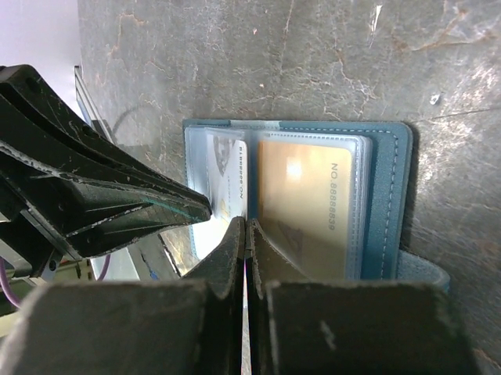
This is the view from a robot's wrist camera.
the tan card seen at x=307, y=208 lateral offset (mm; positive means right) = 25
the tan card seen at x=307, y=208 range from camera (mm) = 124
